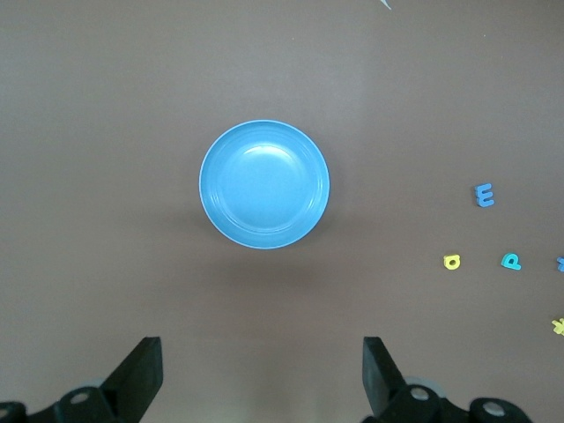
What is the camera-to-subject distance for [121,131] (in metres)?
0.521

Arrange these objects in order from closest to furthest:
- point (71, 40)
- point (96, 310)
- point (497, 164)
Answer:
point (71, 40), point (497, 164), point (96, 310)

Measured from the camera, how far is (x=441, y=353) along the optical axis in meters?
0.611

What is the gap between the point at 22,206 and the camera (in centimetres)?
54.1

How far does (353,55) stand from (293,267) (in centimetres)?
34.3

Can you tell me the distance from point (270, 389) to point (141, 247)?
0.342 metres

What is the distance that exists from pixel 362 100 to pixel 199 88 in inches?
9.74

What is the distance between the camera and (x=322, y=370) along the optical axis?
612 millimetres

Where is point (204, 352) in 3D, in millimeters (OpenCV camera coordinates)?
(-142, 241, 600)

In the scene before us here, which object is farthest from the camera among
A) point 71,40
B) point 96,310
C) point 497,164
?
point 96,310

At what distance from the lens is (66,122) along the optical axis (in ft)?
1.695

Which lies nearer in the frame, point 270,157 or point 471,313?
point 270,157

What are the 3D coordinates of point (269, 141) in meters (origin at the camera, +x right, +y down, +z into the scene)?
(-0.024, -0.112, 0.520)

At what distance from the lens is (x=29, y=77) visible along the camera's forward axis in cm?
50.3

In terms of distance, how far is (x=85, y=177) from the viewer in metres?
0.534

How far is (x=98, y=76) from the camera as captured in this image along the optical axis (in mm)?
504

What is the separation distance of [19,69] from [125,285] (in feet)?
1.193

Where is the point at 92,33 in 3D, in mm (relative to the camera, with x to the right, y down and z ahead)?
(-279, -264, 493)

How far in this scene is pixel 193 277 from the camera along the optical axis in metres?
0.571

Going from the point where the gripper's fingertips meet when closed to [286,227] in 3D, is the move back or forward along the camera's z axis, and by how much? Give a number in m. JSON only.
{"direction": "forward", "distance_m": 0.378}

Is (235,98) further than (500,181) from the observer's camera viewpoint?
No

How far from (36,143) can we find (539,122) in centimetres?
78.4

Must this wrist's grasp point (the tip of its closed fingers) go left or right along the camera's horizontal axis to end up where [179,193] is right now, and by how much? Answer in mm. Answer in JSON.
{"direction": "left", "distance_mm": 157}

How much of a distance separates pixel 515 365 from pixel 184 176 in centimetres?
67.6

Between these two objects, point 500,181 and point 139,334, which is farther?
point 139,334

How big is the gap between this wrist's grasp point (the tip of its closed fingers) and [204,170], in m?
0.389

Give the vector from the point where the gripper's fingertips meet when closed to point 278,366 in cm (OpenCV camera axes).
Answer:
(0.0, 20.7, 44.4)
